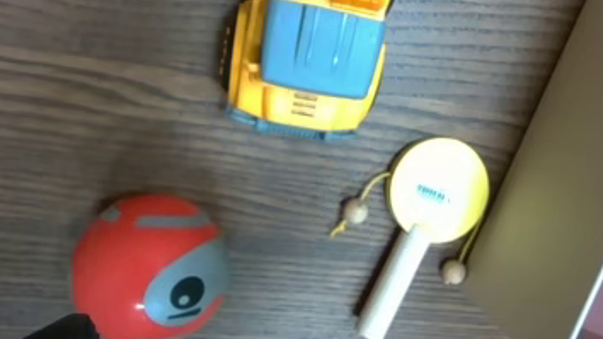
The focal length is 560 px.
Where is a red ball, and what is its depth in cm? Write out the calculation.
Pixel: (152, 266)
Edges: (72, 277), (226, 257)
Apparent size = √((226 - 72)² + (277 - 257)²) = 155 px
Real size ≈ 5.3 cm
Depth = focal length × real size / apparent size = 560 × 5.3 / 155 = 19.1 cm
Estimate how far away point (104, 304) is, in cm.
19.1
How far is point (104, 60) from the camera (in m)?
0.229
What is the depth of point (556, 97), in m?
0.263
